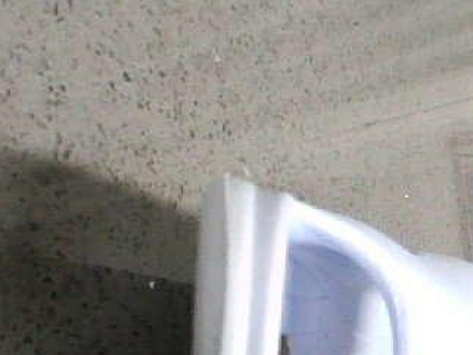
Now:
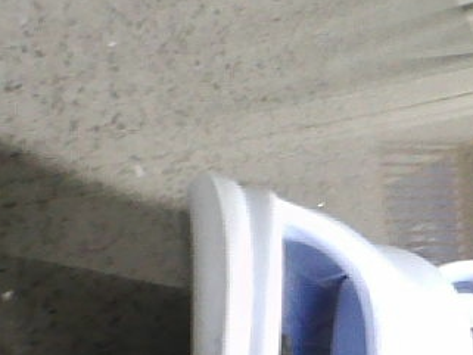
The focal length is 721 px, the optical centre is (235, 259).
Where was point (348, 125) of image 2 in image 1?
[426, 119]
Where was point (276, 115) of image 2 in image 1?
[360, 113]
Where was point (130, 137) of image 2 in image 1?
[238, 140]
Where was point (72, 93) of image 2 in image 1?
[190, 104]
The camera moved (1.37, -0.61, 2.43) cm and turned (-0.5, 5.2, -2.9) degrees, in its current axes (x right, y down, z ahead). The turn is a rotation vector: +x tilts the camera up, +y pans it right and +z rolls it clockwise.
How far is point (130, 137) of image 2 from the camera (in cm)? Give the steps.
In image 1: (238, 140)
Lens distortion: small
Corrected for the turn = (238, 140) rotated by (0.5, -5.2, 2.9) degrees = (179, 132)
Disparity in x = 179 - 130 = 49 px
Pixels from centre = 179 - 235 = -56 px
Depth = (focal length * move right - pixels from centre * move ahead) / disparity = (721 * 1.37 - (-56) * 2.43) / 49 = (987.77 - (-136.08)) / 49 = 1123.85 / 49 = 22.9 cm
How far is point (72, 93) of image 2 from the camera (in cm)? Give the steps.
In image 1: (190, 104)
Lens distortion: small
Corrected for the turn = (190, 104) rotated by (0.5, -5.2, 2.9) degrees = (132, 92)
Disparity in x = 132 - 72 = 60 px
Pixels from centre = 132 - 235 = -103 px
Depth = (focal length * move right - pixels from centre * move ahead) / disparity = (721 * 1.37 - (-103) * 2.43) / 60 = (987.77 - (-250.29)) / 60 = 1238.06 / 60 = 20.6 cm
